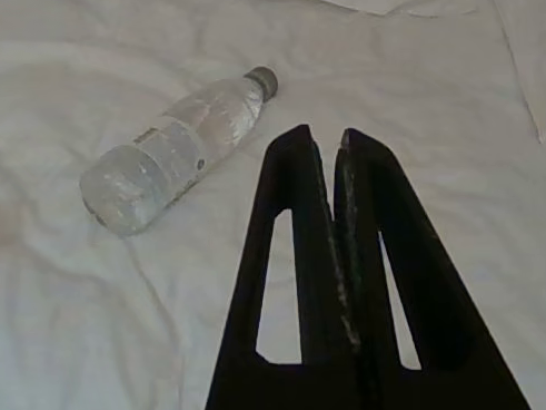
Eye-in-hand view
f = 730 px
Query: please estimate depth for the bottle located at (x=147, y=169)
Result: Roughly 0.571 m
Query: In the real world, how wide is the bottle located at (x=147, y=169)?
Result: Roughly 0.059 m
